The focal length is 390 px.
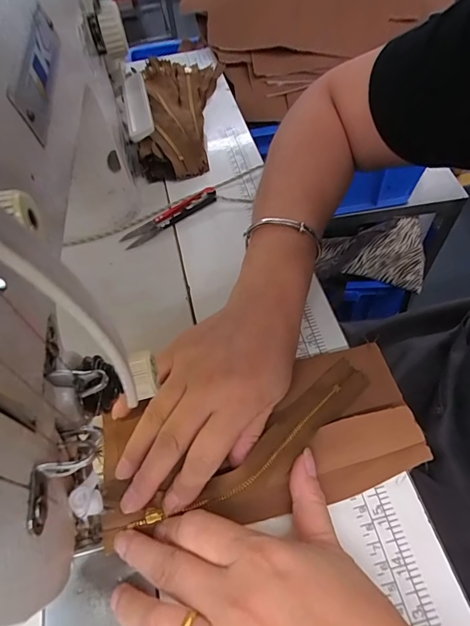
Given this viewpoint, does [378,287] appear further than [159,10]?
No

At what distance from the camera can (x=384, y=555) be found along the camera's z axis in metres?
0.228

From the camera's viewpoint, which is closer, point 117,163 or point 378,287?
point 117,163

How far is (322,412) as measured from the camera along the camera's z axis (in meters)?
0.274

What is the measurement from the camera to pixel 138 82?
0.410 metres

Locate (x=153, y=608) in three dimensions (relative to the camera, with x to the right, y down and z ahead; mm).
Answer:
(-38, 139, 184)

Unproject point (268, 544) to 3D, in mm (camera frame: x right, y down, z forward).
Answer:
(16, 115, 193)

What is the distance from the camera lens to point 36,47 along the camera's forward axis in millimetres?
188

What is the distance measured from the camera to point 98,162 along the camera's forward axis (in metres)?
0.330

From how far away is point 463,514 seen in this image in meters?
0.349

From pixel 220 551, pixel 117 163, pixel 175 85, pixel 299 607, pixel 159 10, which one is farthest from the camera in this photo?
pixel 159 10

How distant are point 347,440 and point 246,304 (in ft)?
0.368

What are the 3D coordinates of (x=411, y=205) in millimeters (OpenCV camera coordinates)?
(342, -208, 757)

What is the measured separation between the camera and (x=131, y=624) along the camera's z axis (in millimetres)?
185

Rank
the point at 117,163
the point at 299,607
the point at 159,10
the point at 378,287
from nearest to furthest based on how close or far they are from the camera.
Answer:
1. the point at 299,607
2. the point at 117,163
3. the point at 378,287
4. the point at 159,10

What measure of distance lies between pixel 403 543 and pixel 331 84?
0.356m

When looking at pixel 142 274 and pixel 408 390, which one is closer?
pixel 142 274

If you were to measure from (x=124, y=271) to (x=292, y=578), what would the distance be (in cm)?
27.5

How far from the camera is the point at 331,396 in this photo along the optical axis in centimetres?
27.9

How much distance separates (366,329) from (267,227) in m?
0.256

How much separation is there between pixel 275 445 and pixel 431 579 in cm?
11.1

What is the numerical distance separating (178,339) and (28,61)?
0.556 ft

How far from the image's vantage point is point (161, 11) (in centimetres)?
230.7
